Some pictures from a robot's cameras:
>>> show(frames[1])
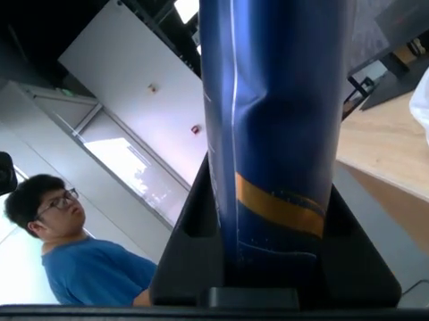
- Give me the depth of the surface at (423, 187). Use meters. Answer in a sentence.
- In camera coordinates, the surface at (423, 187) has a depth of 0.42 meters.
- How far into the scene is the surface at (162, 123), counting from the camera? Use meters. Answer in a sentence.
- Seen from the camera, the surface at (162, 123) lies at a depth of 3.67 meters.
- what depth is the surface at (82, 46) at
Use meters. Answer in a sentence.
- The camera's distance to the surface at (82, 46) comes out to 3.57 meters.
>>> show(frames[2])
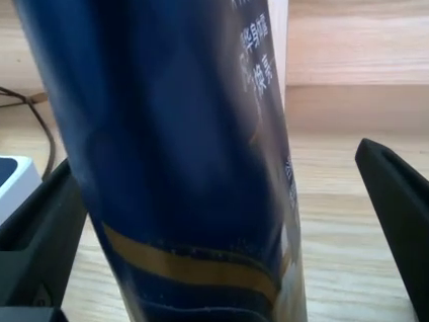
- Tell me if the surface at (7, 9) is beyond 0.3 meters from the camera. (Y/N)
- Y
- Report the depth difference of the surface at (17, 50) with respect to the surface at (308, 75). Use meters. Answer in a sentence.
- Seen from the camera, the surface at (17, 50) lies further off than the surface at (308, 75) by about 0.07 meters.
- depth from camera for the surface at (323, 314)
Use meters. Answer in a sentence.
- The distance from the camera to the surface at (323, 314) is 0.16 meters.
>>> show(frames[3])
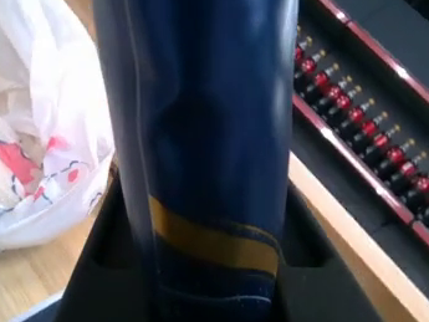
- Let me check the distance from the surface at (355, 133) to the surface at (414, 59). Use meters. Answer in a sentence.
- distance from the surface at (355, 133) to the surface at (414, 59) is roughly 0.53 meters
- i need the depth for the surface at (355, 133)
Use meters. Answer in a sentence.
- Looking through the camera, the surface at (355, 133) is about 2.29 meters away.
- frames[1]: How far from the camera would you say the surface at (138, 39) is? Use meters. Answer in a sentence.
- The surface at (138, 39) lies at roughly 3.52 meters from the camera.
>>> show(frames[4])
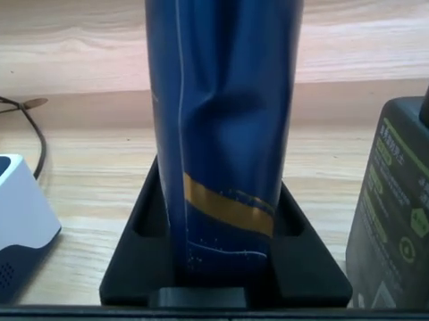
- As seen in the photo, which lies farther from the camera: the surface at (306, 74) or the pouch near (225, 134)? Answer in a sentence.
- In terms of distance to the camera, between the surface at (306, 74) and the pouch near (225, 134) the larger belongs to the surface at (306, 74).
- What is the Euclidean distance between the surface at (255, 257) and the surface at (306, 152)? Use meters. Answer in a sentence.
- The straight-line distance between the surface at (255, 257) and the surface at (306, 152) is 0.22 meters.
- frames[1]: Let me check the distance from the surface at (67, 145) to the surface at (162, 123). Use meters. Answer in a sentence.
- The straight-line distance between the surface at (67, 145) and the surface at (162, 123) is 1.24 meters.
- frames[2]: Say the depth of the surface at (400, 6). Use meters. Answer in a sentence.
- The surface at (400, 6) sits 0.36 meters from the camera.
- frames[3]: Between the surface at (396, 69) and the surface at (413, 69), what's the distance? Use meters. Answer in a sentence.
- The straight-line distance between the surface at (396, 69) and the surface at (413, 69) is 0.20 meters.
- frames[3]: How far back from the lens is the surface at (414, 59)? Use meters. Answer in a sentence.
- As far as I can tell, the surface at (414, 59) is 2.35 meters from the camera.
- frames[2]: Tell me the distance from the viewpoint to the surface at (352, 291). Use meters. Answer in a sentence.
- The estimated depth of the surface at (352, 291) from the camera is 0.17 meters.
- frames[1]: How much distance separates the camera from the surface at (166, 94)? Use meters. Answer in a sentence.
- Along the camera's viewing axis, the surface at (166, 94) is 3.60 meters out.
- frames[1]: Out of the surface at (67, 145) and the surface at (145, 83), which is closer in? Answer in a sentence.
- From the camera's viewpoint, the closer of the surface at (67, 145) and the surface at (145, 83) is the surface at (67, 145).
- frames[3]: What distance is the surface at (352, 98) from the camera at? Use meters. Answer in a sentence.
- The photo places the surface at (352, 98) at a depth of 2.31 meters.
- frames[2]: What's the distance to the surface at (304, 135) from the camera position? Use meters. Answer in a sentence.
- The distance from the camera to the surface at (304, 135) is 0.31 meters.
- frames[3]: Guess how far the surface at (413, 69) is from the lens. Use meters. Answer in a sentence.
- In camera coordinates, the surface at (413, 69) has a depth of 2.34 meters.
